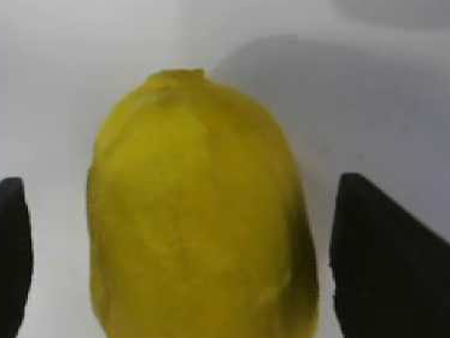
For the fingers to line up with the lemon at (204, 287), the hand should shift 0.004 metres to the right.
